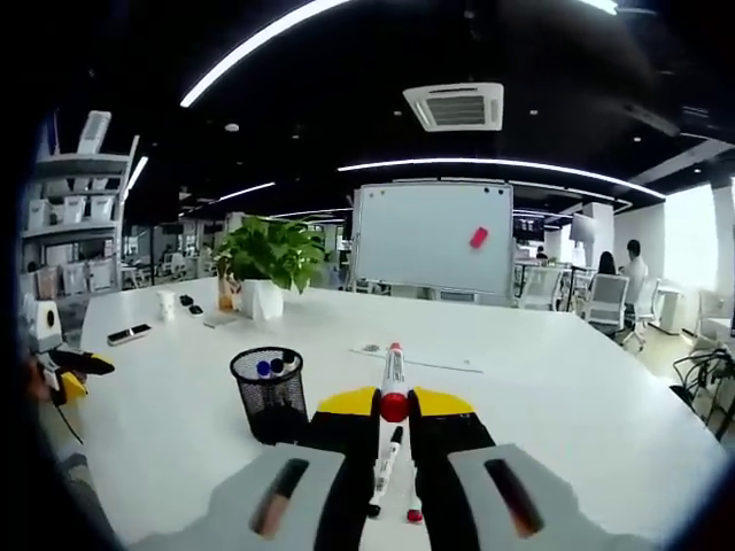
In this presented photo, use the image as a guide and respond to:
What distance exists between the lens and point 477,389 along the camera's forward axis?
0.363m

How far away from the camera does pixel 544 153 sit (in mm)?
2705

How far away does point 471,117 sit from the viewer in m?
2.076

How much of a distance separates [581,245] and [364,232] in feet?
10.193

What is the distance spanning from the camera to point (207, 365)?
0.368 meters

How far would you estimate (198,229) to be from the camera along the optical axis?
14.242ft

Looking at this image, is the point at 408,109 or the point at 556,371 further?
the point at 408,109

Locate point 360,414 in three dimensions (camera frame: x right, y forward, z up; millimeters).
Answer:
(-9, 80, -50)

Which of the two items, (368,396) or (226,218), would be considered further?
(226,218)

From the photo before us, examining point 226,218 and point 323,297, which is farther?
point 226,218

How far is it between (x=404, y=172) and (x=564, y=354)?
15.225ft

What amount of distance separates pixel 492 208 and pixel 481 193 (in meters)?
0.099

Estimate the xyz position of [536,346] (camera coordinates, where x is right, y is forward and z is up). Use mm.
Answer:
(400, 529, -171)

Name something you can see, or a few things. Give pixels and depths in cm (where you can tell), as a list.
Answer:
- paper sheet [419, 358]: 49.4 cm
- red-capped marker [394, 379]: 12.2 cm
- black mesh pen holder [269, 393]
- potted plant [267, 258]: 62.9 cm
- whiteboard [434, 235]: 129.4 cm

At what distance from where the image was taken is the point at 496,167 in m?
3.718

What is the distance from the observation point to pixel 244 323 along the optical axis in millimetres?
640

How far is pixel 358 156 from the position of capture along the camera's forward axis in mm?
3706

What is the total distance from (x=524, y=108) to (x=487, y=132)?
2.532 feet
